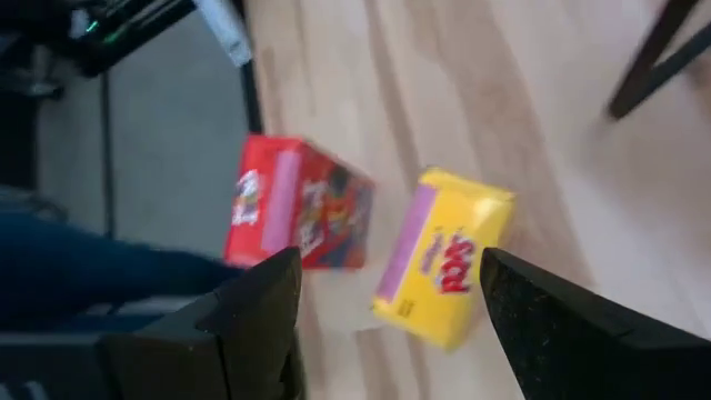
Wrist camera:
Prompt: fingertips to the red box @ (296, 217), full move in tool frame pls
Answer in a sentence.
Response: The hand-frame displacement from the fingertips to the red box @ (296, 217) is 1.8 inches left, 0.9 inches down and 3.5 inches forward.

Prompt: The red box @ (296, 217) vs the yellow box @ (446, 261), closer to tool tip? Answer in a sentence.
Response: Of the red box @ (296, 217) and the yellow box @ (446, 261), the fingers are closer to the yellow box.

